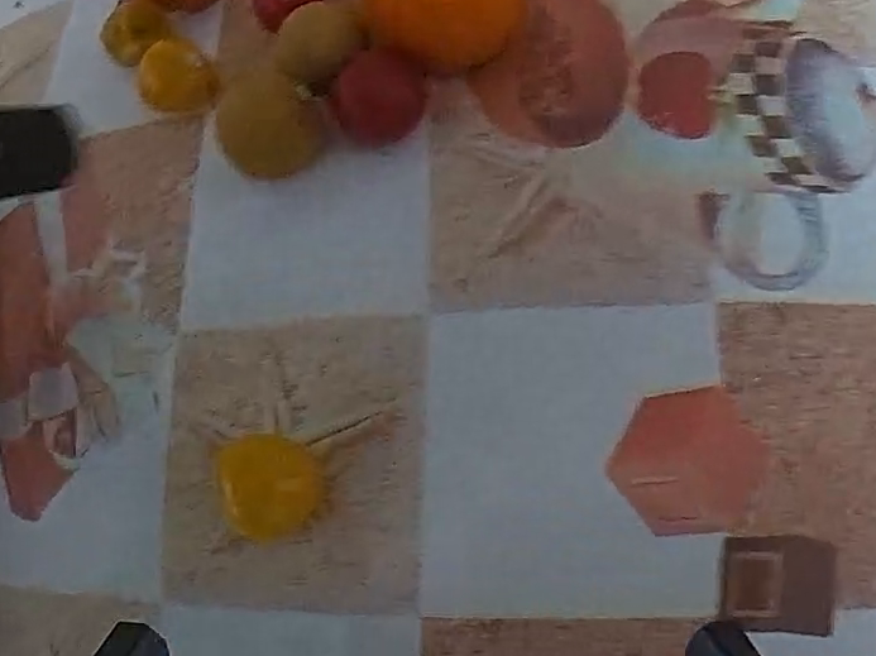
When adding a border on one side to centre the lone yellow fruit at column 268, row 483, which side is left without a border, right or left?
right
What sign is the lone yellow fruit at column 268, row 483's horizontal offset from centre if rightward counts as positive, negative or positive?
negative
